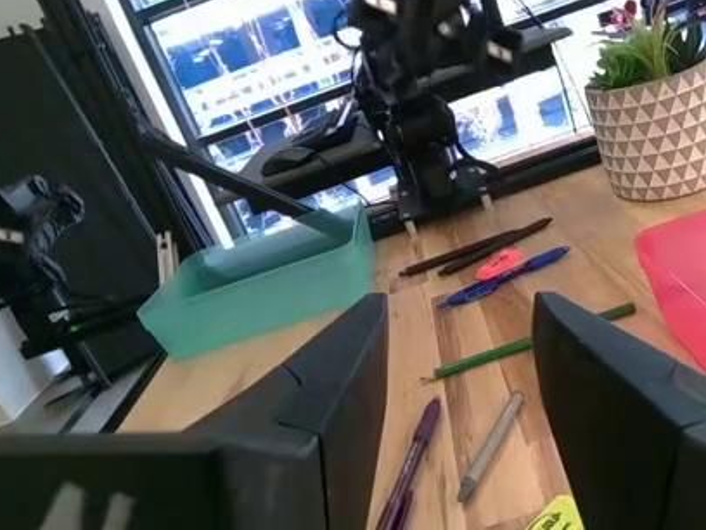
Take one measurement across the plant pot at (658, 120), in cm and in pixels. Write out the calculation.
True span ≈ 12.5 cm
Edge pixels: (651, 82), (679, 197)
Span in pixels = sqrt((679 - 651)^2 + (197 - 82)^2) = 118 px
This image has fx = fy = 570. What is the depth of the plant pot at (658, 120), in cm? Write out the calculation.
Depth = focal length * true span / span in pixels = 570 * 12.5 / 118 = 60.4 cm
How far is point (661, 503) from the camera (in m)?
0.064
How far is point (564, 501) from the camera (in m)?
0.288
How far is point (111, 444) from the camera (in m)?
0.035
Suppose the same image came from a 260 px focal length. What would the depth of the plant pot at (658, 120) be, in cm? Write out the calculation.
Depth = focal length * true span / span in pixels = 260 * 12.5 / 118 = 27.5 cm
